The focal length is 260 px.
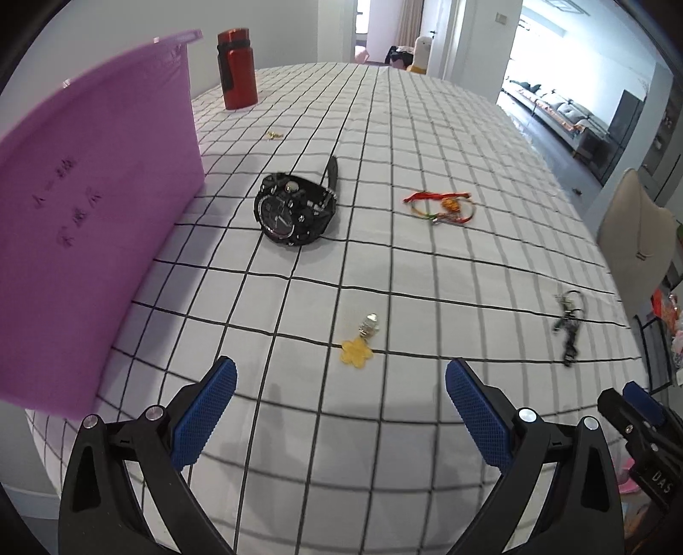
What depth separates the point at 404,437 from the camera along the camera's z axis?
0.14m

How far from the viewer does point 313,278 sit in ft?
0.66

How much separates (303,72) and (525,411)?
2.959 feet

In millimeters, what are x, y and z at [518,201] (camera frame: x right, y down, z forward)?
(242, -115, 286)

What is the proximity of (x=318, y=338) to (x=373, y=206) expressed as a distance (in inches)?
5.71

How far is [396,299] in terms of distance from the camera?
196 mm

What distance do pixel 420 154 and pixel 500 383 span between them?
11.94 inches

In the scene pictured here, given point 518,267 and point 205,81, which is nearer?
point 518,267

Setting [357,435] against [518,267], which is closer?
[357,435]

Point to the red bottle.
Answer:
(236, 68)

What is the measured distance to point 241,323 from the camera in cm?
17.9

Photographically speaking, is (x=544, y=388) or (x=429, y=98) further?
(x=429, y=98)

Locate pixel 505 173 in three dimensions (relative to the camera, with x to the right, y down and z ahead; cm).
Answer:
(25.4, -17.4, 32.3)

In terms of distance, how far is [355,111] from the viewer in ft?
1.31

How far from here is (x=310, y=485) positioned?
123mm

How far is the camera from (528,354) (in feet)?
0.56

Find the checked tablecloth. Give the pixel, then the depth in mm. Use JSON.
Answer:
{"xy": [427, 128], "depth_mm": 379}

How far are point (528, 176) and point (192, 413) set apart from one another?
509 mm

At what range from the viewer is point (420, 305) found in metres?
0.19
